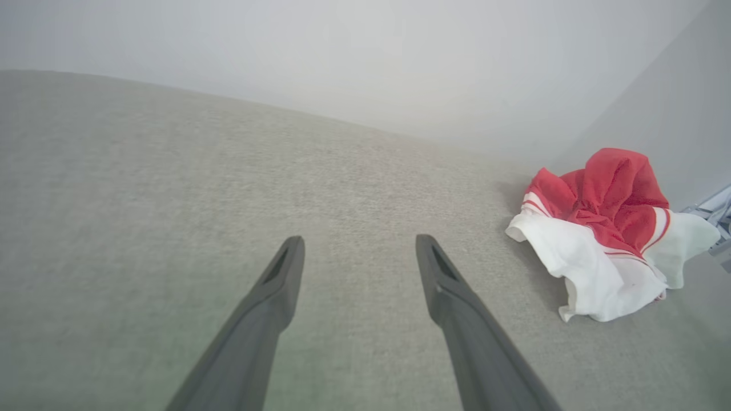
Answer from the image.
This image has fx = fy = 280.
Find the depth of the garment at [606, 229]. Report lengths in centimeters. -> The camera is 27.3 centimeters from the garment at [606, 229].
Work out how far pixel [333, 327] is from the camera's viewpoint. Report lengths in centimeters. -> I'd say 15.7 centimeters.
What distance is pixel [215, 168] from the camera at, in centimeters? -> The camera is 21.7 centimeters from pixel [215, 168].
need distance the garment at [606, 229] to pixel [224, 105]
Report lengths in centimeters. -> Roughly 40.7 centimeters in a straight line.
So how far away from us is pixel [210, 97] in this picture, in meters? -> The depth is 0.294 meters.
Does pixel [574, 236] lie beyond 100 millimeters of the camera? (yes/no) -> Yes.
